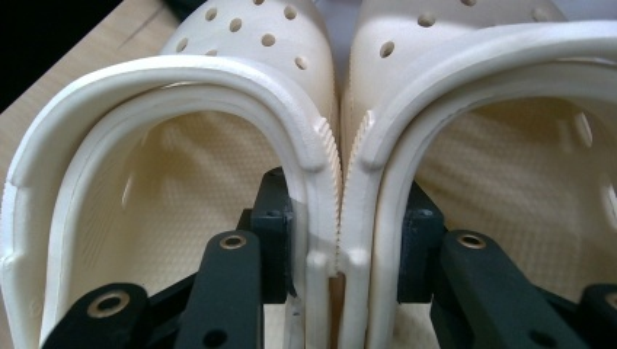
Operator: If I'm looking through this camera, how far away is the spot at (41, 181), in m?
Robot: 0.091
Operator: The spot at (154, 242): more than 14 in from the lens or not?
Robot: No.
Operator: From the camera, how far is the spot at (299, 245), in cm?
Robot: 8.4
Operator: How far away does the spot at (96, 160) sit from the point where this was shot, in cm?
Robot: 9.5
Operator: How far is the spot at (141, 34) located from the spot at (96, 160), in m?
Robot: 0.322
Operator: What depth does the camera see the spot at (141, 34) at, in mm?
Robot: 352
